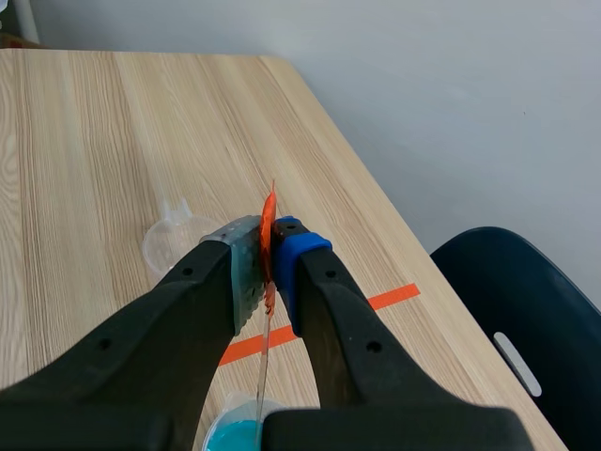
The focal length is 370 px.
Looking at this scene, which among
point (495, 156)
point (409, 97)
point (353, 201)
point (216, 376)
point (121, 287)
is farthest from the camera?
point (495, 156)

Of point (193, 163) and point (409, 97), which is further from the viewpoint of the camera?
point (409, 97)

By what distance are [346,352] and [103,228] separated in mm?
513

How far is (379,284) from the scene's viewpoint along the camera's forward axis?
56.2cm

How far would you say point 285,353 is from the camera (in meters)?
0.46

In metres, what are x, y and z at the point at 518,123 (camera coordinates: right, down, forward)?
(0.529, -0.249, 0.903)

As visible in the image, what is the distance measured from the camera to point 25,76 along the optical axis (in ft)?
2.04

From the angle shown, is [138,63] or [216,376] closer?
[216,376]

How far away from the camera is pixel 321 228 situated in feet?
1.97

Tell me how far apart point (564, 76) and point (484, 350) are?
656 mm

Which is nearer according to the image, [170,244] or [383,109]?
[170,244]

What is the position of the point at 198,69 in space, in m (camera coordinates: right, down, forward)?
(-0.228, -0.326, 0.775)

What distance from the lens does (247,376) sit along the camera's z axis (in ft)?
1.40

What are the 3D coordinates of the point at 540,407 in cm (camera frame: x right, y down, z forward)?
(37.8, 29.6, 58.4)

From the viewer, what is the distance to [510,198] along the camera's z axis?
42.64 inches

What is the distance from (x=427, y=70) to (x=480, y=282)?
51.0cm

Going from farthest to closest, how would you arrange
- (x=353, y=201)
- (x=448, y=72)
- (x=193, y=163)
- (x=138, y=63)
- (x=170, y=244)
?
(x=448, y=72) > (x=138, y=63) > (x=353, y=201) > (x=193, y=163) > (x=170, y=244)

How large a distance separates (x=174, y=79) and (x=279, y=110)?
21.8 cm

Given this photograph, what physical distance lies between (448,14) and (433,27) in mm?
37

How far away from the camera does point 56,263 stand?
44.6 cm

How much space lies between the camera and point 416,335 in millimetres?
523

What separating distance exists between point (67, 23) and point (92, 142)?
56.5 centimetres

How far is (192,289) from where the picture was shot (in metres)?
0.08
